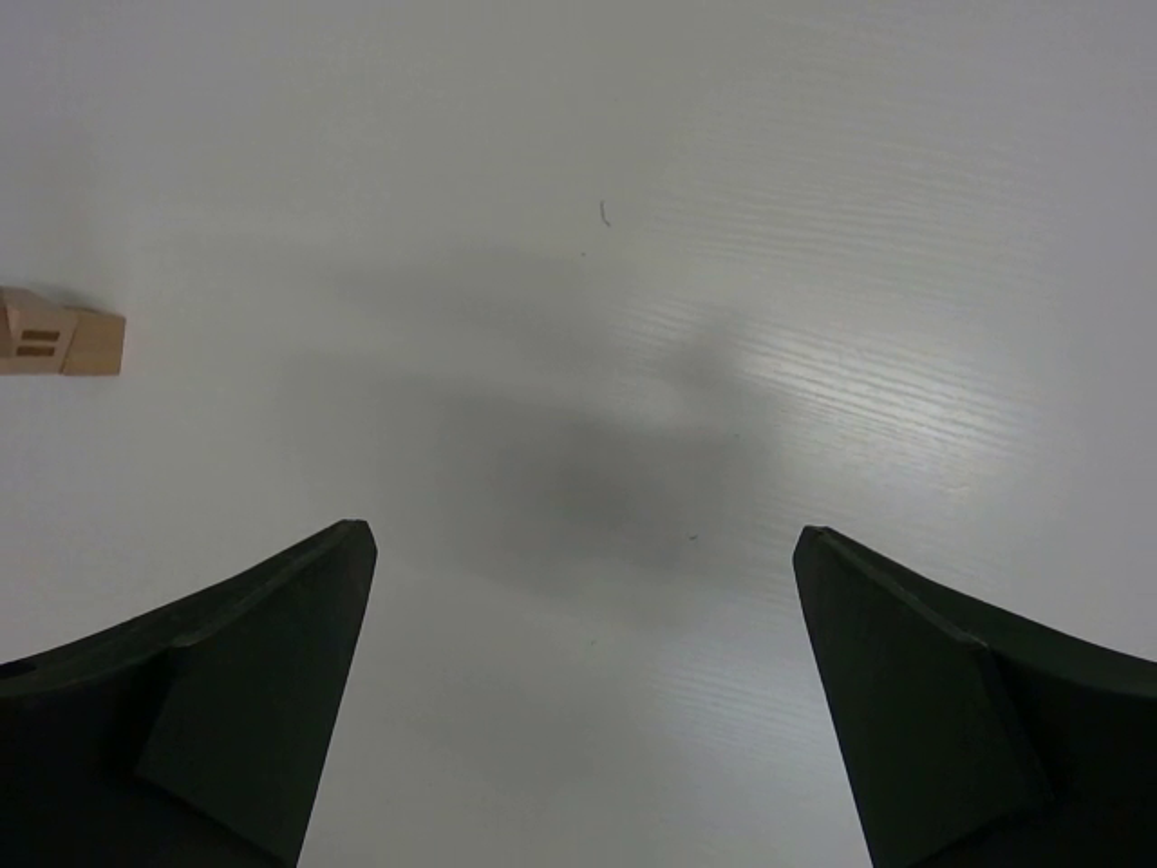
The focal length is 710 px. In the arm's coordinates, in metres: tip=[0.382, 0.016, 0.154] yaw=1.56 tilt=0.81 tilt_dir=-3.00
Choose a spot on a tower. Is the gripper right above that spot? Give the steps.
Tower: at (55, 337)
Where the gripper would land: (645, 471)
Offset right in the picture ≈ -0.263 m
Offset up in the picture ≈ 0.063 m
Picture right, in the arm's axes = (cos(yaw), sin(yaw)) = (cos(1.56), sin(1.56)) = (0.011, 1.000)
Picture up, in the arm's axes = (-sin(yaw), cos(yaw)) = (-1.000, 0.011)
Move = offset right × picture right + offset up × picture up = -0.263 × (0.011, 1.000) + 0.063 × (-1.000, 0.011) = (-0.066, -0.262) m
Target = tip + move = (0.382, 0.016) + (-0.066, -0.262) = (0.316, -0.246) m
Length of the move = √((-0.066)² + (-0.262)²) = 0.270 m
Lined up (within 0.02 m)? 0.270 ≥ 0.02, so no
